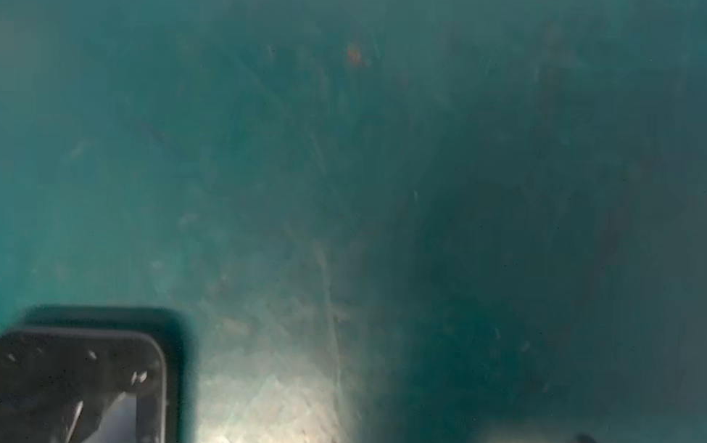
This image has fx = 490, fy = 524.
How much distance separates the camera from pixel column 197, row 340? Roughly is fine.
It's roughly 18 cm from the lens.
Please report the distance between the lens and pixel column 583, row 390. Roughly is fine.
Its depth is about 16 cm.
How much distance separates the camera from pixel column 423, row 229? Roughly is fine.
17 cm, roughly.
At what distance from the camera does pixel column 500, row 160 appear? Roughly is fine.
It's 16 cm away.
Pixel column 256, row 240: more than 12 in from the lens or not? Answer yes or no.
No
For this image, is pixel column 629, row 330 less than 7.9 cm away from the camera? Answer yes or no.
No
